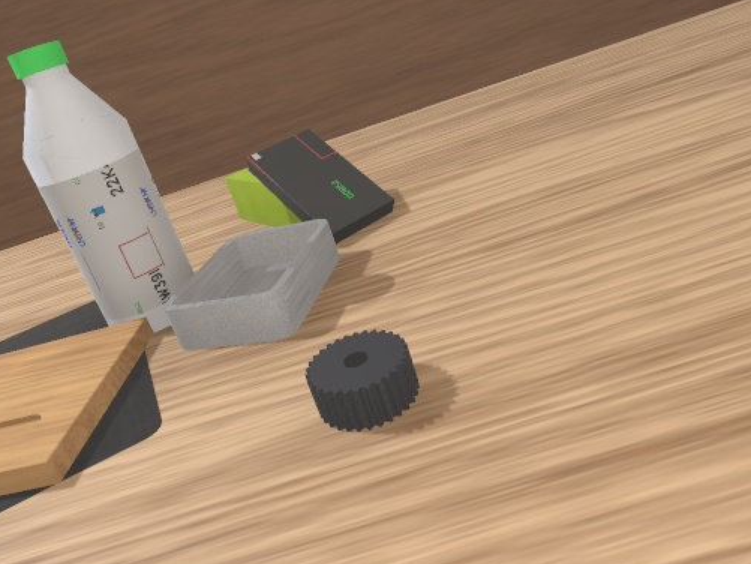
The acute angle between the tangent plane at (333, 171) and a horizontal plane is 32 degrees.
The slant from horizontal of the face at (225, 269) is 90 degrees.
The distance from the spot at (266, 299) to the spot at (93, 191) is 12 cm.
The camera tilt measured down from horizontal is 25 degrees.
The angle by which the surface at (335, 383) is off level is 1 degree.
